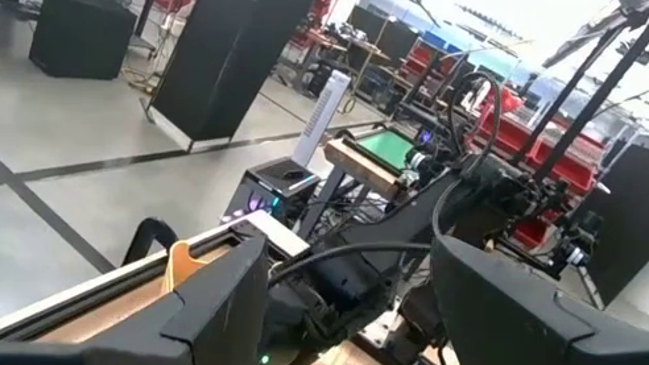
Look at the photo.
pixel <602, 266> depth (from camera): 4.09 m
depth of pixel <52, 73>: 3.07 m
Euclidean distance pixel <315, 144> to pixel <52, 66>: 2.04 m
